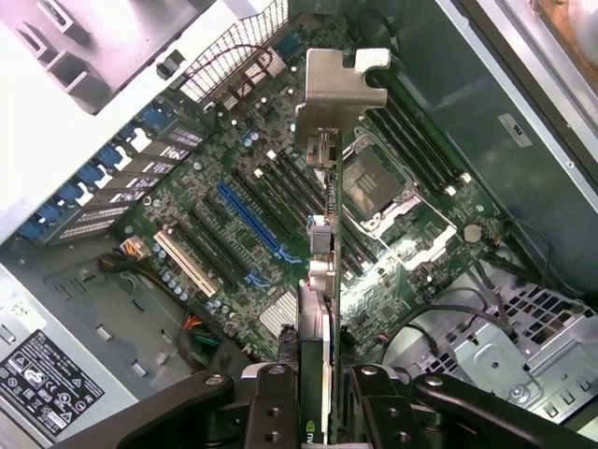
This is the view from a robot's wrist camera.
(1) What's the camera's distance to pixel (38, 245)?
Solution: 27.9 cm
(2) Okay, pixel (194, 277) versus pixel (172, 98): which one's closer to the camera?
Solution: Pixel (172, 98)
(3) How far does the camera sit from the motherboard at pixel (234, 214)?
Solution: 38.5 cm
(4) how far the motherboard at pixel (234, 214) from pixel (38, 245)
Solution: 17.1 cm
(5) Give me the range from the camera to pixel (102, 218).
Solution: 33.7 cm
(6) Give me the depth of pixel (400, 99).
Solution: 37.0 cm
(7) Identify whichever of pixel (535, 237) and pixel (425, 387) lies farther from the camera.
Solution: Pixel (535, 237)
